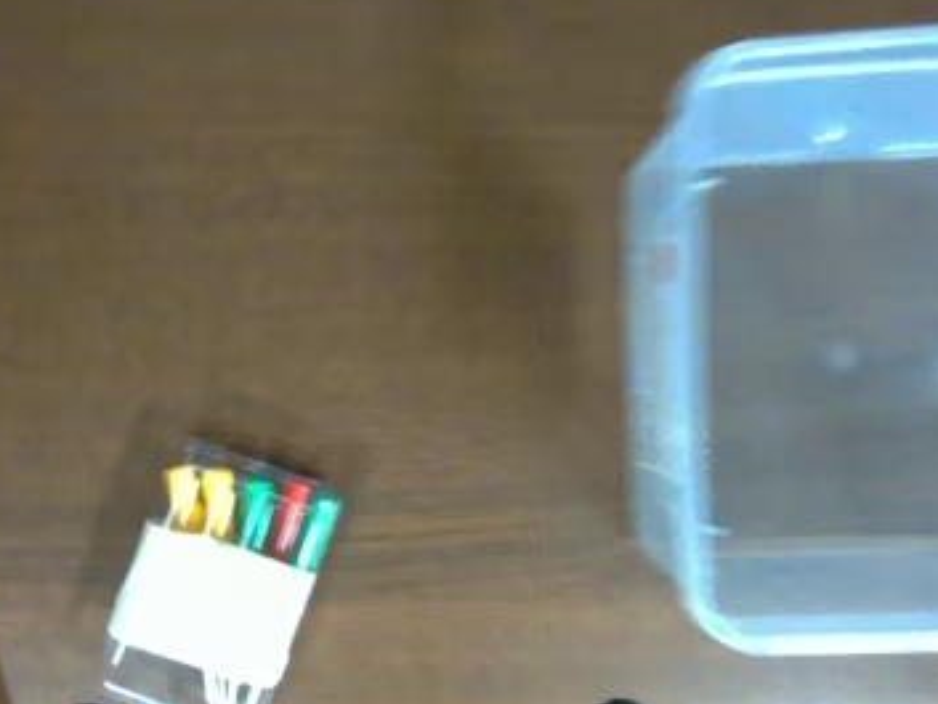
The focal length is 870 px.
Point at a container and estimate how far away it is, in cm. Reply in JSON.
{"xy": [918, 259], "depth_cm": 35.0}
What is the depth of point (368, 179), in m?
0.354
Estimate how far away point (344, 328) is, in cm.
35.9
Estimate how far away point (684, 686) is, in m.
0.365
